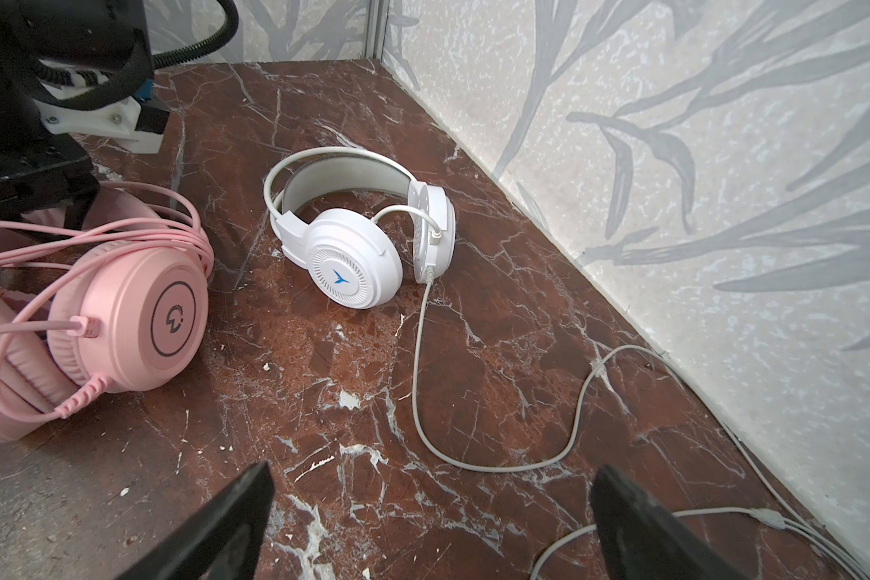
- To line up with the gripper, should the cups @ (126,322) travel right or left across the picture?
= right
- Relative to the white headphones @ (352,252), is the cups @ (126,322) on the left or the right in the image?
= left
